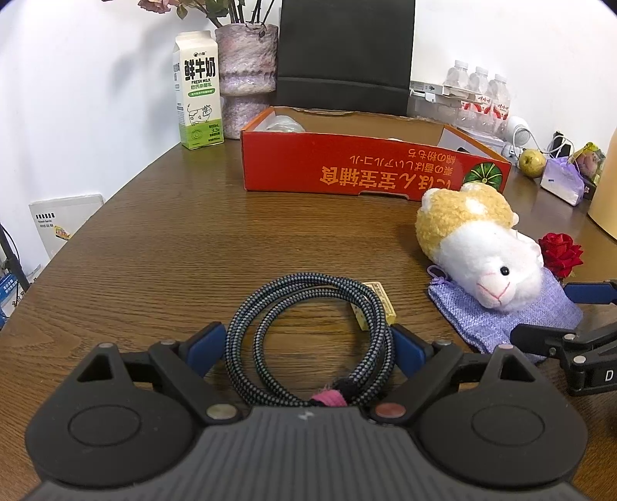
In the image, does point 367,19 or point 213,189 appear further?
point 367,19

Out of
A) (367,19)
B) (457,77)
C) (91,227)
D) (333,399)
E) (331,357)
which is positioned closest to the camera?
(333,399)

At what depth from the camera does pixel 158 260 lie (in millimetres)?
217

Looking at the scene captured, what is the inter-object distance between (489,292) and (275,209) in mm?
210

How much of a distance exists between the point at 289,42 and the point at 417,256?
1.495ft

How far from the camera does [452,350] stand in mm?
90

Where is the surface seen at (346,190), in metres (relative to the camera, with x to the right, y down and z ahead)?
(0.045, -0.075, 0.316)

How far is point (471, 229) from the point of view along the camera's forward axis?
0.579 ft

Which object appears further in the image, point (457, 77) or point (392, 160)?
point (457, 77)

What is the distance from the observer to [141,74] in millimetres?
513

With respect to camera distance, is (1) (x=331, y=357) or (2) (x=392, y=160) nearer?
(1) (x=331, y=357)

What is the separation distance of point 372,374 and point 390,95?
52.1cm

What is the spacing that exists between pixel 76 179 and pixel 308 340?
3.019 feet

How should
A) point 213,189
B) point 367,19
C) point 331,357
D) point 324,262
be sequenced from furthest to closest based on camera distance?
point 367,19, point 213,189, point 324,262, point 331,357

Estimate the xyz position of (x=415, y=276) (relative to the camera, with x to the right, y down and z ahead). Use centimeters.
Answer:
(8.4, 1.5, 21.1)

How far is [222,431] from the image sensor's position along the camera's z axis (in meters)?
0.051

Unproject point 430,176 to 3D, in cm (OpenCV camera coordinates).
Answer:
(14.1, -9.1, 29.7)

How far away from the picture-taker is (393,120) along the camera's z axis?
0.461 metres

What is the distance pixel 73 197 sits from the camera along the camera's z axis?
68.4 centimetres

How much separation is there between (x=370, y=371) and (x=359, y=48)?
53.7 cm

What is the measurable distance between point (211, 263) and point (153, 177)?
249 mm

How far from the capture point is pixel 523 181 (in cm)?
47.0

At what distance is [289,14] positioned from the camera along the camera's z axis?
0.387m
